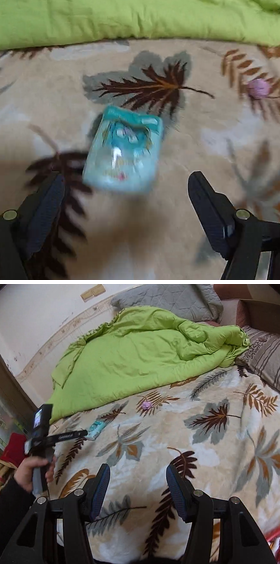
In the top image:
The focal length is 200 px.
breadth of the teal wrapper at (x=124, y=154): 5.6 cm
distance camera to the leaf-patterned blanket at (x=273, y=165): 17.1 cm
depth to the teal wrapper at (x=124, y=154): 15.2 cm
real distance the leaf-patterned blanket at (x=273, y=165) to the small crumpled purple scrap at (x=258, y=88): 10.2 cm
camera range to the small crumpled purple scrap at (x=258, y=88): 21.4 cm
